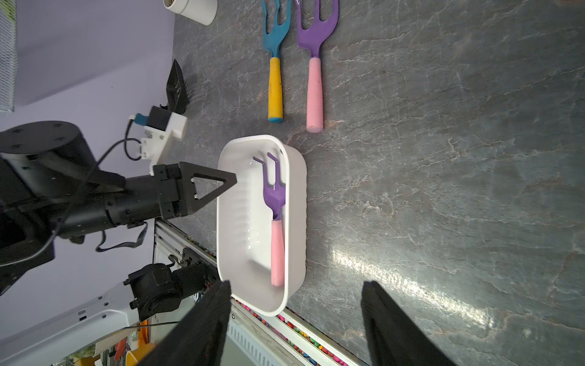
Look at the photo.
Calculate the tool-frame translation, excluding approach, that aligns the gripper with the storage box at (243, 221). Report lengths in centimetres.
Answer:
Left: 9.9 centimetres and down: 15.6 centimetres
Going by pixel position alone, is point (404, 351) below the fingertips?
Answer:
Yes
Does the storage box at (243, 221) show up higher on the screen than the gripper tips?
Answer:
Yes
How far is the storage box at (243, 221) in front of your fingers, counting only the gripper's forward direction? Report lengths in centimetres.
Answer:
25.2 centimetres
